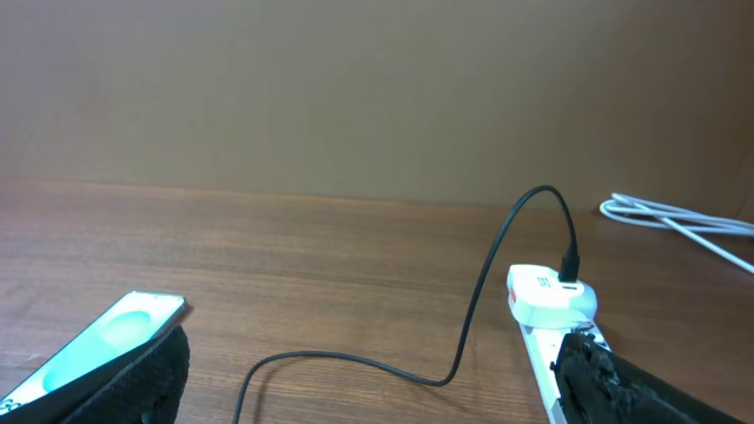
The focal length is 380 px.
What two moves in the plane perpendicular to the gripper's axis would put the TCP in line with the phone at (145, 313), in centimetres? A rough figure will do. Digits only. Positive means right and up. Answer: -22, -17
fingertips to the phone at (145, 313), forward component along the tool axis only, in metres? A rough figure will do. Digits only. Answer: 0.22
